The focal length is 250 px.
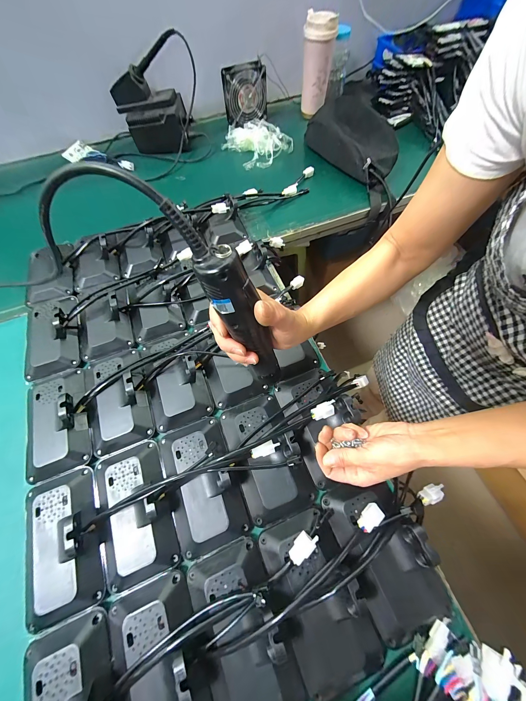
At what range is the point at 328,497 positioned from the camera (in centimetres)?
32.9

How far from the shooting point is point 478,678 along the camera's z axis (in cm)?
21.5

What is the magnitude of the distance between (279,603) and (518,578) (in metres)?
1.874

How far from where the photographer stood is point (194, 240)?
179 millimetres

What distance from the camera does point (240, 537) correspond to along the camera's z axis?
0.314 m

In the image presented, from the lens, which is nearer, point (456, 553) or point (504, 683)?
point (504, 683)

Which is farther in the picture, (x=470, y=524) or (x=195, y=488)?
(x=470, y=524)

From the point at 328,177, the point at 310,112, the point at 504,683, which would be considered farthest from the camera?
the point at 310,112

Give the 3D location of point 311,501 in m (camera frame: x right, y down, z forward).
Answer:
(0.065, 0.202, 0.328)

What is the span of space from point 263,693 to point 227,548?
0.401 ft

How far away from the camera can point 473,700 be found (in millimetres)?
222

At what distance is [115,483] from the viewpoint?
1.088ft

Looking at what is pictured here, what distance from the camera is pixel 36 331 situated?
438 millimetres

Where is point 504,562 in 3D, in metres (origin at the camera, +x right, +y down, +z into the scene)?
(1.303, 1.146, 1.323)

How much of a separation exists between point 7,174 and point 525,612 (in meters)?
2.695

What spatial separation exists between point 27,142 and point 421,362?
1.481 metres

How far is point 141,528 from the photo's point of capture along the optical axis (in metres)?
0.310

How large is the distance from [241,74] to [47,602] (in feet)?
3.659

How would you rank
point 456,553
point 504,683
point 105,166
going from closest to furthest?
1. point 105,166
2. point 504,683
3. point 456,553

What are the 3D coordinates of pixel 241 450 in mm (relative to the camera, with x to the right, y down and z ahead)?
(-27, 125, 306)

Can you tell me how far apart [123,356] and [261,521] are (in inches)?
13.01

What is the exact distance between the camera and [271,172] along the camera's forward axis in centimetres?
69.8

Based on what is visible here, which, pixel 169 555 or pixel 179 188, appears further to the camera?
pixel 179 188
